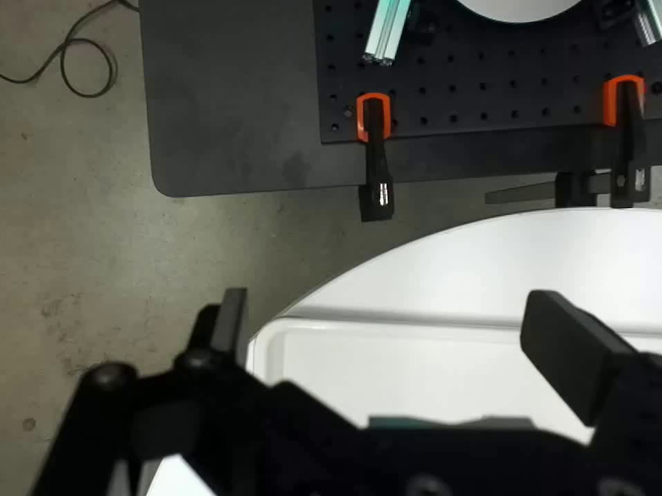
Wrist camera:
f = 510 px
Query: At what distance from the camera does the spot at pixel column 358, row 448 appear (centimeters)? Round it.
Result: 8
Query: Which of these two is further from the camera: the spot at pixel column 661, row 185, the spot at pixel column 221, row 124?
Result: spot at pixel column 661, row 185
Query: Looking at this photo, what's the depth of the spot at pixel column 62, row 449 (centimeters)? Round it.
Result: 9
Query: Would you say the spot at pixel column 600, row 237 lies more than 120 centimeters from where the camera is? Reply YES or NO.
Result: NO
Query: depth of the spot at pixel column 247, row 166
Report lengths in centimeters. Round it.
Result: 50
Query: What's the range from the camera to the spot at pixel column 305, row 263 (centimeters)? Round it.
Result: 137
